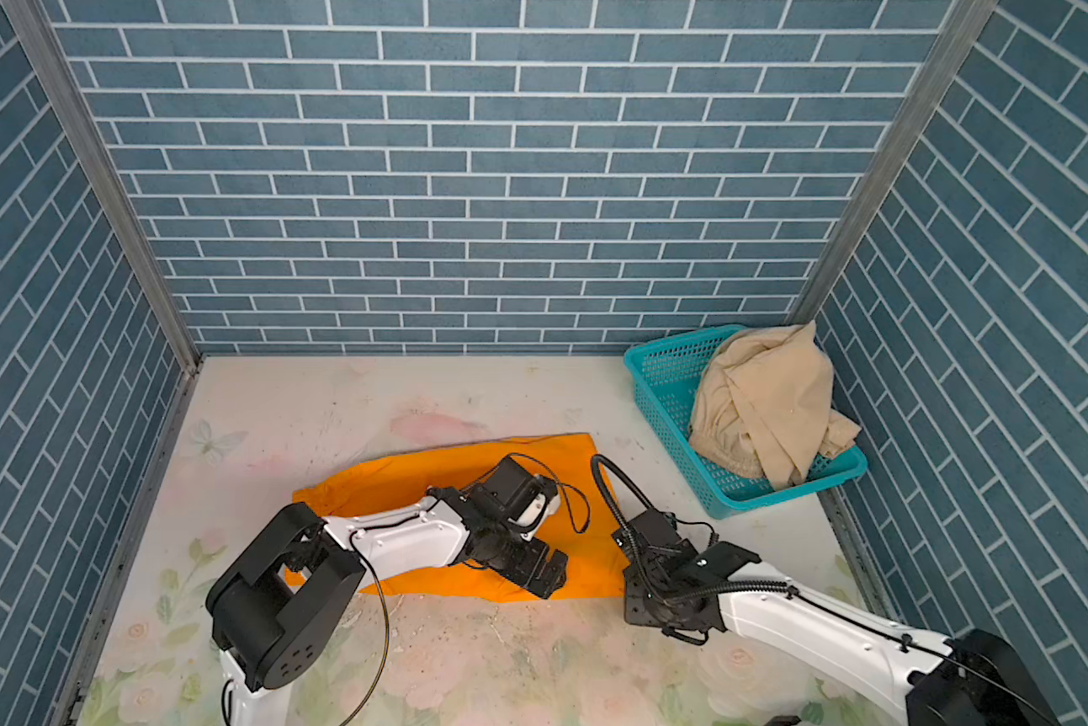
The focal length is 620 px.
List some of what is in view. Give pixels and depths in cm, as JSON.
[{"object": "teal plastic basket", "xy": [665, 372], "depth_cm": 116.7}, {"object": "beige shorts", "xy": [764, 399], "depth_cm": 102.3}]
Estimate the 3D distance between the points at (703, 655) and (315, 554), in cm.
61.0
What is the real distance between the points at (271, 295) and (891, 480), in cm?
110.0
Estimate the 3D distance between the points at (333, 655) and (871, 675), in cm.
64.6
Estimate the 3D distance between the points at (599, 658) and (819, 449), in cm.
48.1
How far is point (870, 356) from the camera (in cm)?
101.4
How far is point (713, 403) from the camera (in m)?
1.052
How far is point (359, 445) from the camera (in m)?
1.107
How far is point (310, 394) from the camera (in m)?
1.198
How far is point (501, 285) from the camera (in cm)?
115.4
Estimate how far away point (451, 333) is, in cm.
124.8
